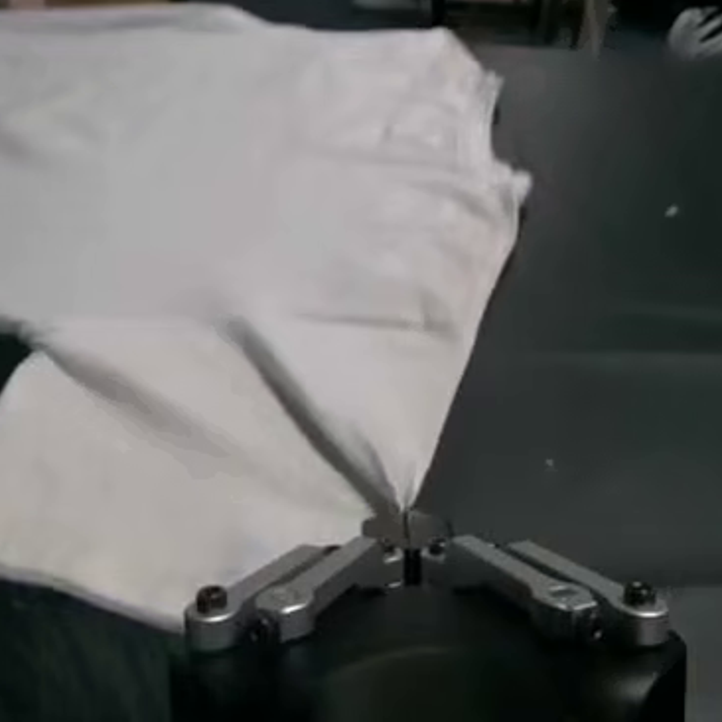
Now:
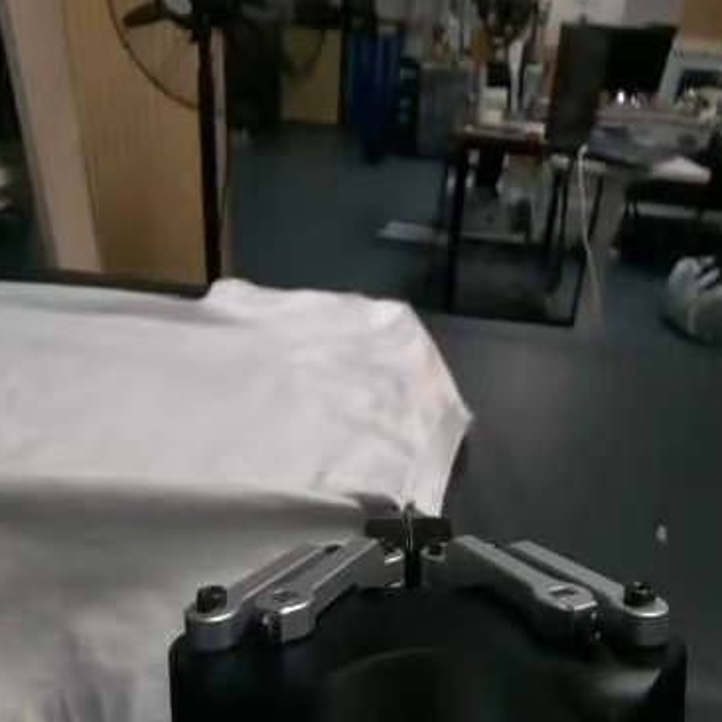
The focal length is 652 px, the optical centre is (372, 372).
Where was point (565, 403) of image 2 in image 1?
[578, 113]
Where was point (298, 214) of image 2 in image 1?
out of view
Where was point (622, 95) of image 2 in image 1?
out of view
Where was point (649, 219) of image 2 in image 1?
out of view
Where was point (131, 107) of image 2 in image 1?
out of view
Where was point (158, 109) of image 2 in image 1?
out of view
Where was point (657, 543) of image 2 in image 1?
[668, 219]
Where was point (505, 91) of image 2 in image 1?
out of view
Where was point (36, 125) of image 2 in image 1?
out of view
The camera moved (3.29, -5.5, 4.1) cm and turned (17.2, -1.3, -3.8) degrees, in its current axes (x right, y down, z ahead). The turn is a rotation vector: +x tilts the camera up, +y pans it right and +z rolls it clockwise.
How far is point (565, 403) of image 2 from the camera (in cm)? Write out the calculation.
Match in image 1: (578, 113)
Lens distortion: small
Corrected for the turn = (578, 113) rotated by (-17.2, 1.3, 3.8) degrees = (590, 333)
Parallax in y = 333 − 403 = -70 px
Pixels from centre = 333 − 372 = -39 px
Depth = (focal length × move down − pixels from centre × move ahead) ÷ parallax = (652 × (-5.5) − (-39) × 4.1) ÷ (-70) = (-3586 − (-159.9)) ÷ (-70) = -3426.1 ÷ (-70) = 48.9 cm
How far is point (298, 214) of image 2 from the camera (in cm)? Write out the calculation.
Match in image 1: out of view, so can't triangulate
Depth by eye ≈ 406.0 cm
